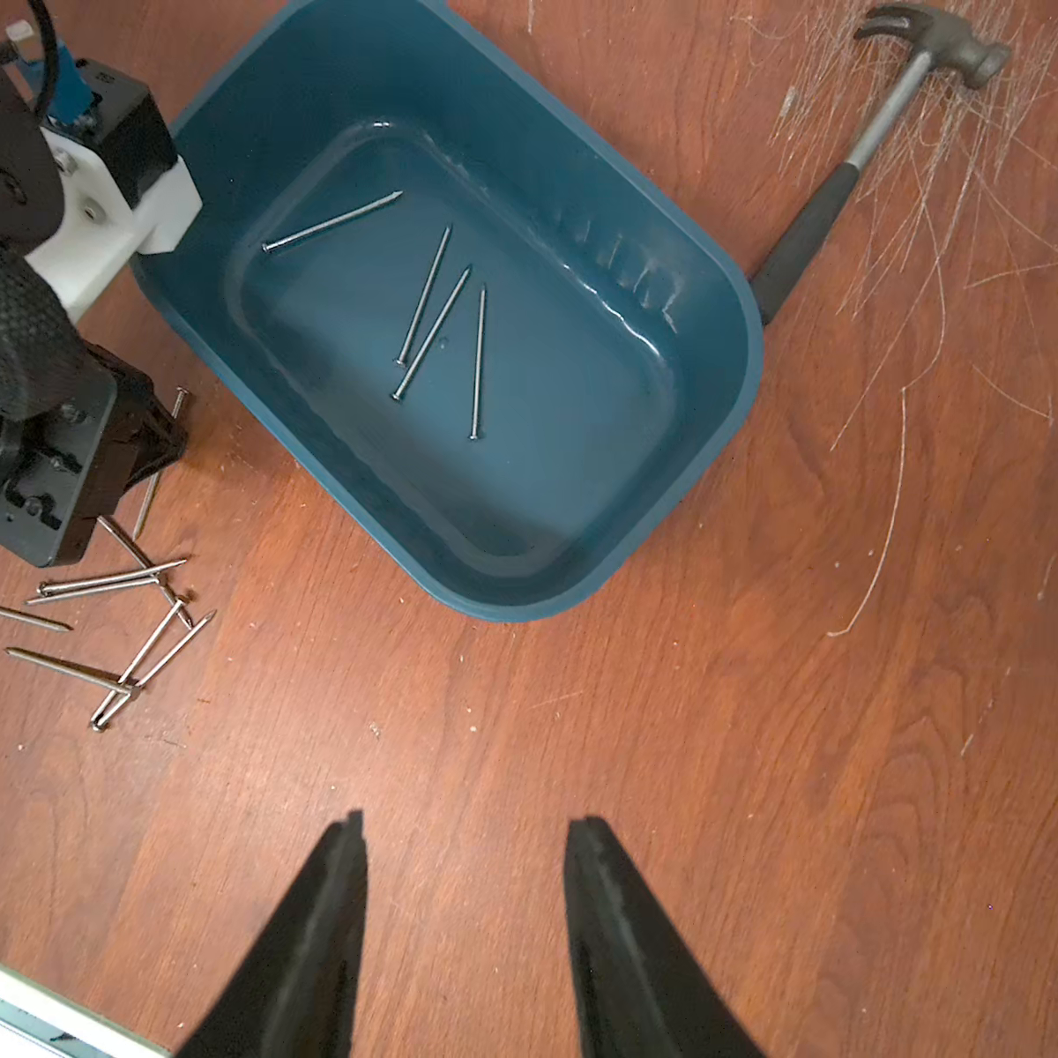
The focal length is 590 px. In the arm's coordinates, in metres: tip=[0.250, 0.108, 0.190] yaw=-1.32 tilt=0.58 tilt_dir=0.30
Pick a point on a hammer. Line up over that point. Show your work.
Hammer: pixel (942, 38)
Where the gripper would land: (493, 691)
Error right in the picture ≈ 0.210 m
Error up in the picture ≈ 0.286 m
Picture right, in the arm's axes = (cos(yaw), sin(yaw)) = (cos(-1.32), sin(-1.32)) = (0.248, -0.969)
Picture up, in the arm's axes = (-sin(yaw), cos(yaw)) = (0.969, 0.248)
Move = error right · picture right + error up · picture up = 0.210 · (0.248, -0.969) + 0.286 · (0.969, 0.248) = (0.329, -0.133) m
Goal = tip + move = (0.250, 0.108) + (0.329, -0.133) = (0.579, -0.025) m
Distance to move = √(0.329² + (-0.133)²) = 0.355 m
Lined up to begin with (within 0.02 m)? 0.355 ≥ 0.02, so no
